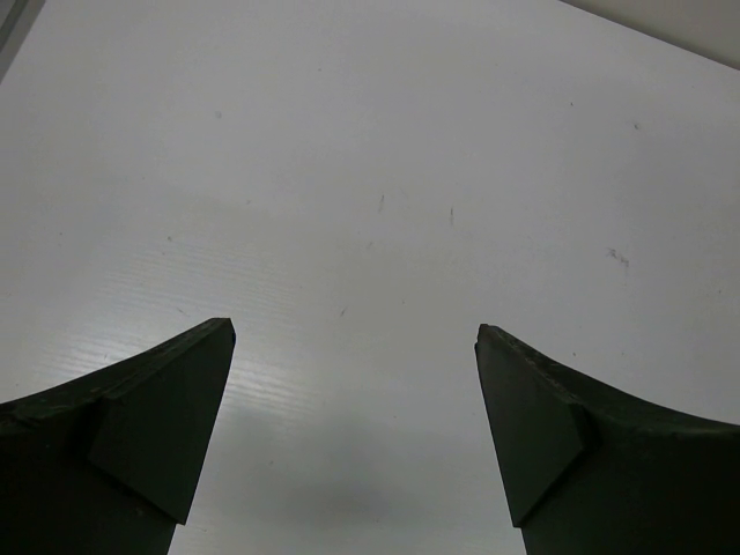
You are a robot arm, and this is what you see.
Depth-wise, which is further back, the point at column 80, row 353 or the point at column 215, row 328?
the point at column 80, row 353

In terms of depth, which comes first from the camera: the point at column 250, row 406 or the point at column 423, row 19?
the point at column 250, row 406

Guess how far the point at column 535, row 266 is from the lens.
407 mm

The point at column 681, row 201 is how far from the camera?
477 mm

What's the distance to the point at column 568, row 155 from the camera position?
455 mm

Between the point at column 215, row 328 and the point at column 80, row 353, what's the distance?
220 mm

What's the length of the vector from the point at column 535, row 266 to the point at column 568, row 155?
134 mm

